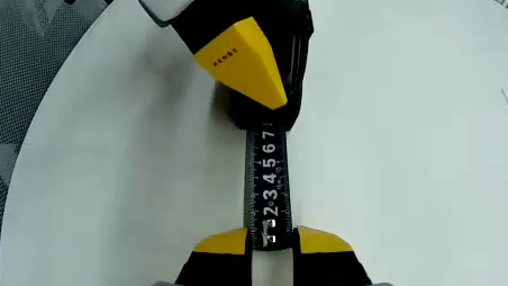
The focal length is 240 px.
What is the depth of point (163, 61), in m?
0.204
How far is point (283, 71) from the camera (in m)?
0.126
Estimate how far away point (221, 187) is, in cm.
14.2
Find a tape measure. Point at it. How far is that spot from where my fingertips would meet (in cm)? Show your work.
Where the fingertips would meet: at (283, 225), depth ≈ 12.5 cm
Tape measure: at (268, 206), depth ≈ 12.0 cm
Forward = object depth - fingertip depth = 12.0 - 12.5 = -0.5 cm
Right of the fingertips ≈ -0.8 cm
Down from the fingertips ≈ -1.4 cm
Distance = √(forward² + right² + down²) = √((-0.5)² + (-0.8)² + (-1.4)²) = 1.7 cm
